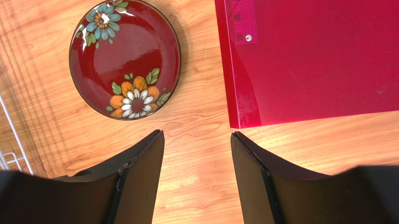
Question for the scene: gripper goes 2 inches ahead in its facing direction — is the rack at pixel x=14, y=131 still beyond it? Format: JSON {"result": true}
left shift needed to align gripper with the rack at pixel x=14, y=131? Format: JSON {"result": true}
